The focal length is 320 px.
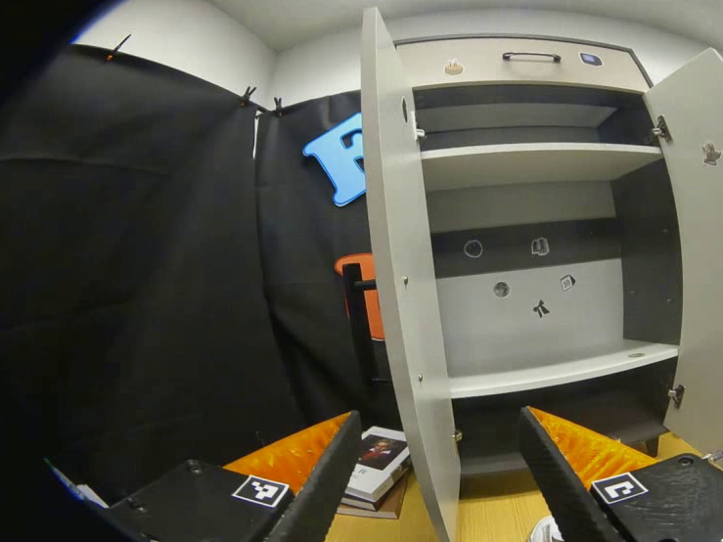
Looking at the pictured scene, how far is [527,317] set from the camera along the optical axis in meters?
0.642

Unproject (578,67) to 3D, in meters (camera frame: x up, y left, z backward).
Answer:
(0.432, -0.343, -0.341)

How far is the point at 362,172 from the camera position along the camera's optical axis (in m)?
0.968

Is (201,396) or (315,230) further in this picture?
(315,230)

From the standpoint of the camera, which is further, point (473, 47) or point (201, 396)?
point (201, 396)

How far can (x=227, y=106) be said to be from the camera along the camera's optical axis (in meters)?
0.852

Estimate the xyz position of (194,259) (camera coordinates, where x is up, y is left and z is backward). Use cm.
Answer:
(3.9, 47.7, -79.1)

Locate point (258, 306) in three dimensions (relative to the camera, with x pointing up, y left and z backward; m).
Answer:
(-0.122, 0.333, -0.958)

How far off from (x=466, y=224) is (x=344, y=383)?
69.6 cm

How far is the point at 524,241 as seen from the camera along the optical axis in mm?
641

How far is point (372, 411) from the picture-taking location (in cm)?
97.2

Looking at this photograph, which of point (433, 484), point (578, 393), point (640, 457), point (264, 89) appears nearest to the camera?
point (640, 457)

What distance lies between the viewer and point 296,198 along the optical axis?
1002 mm

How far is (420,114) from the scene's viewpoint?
54.7 centimetres

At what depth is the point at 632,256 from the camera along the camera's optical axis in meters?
0.507

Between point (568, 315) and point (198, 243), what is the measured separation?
3.271 feet

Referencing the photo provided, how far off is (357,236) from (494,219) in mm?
446

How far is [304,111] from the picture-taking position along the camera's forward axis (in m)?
1.002

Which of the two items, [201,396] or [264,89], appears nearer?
[201,396]

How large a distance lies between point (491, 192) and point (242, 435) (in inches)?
40.90

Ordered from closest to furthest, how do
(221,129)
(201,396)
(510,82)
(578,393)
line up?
(510,82) → (578,393) → (201,396) → (221,129)

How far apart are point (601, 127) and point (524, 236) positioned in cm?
39.2

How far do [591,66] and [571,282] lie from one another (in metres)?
0.558
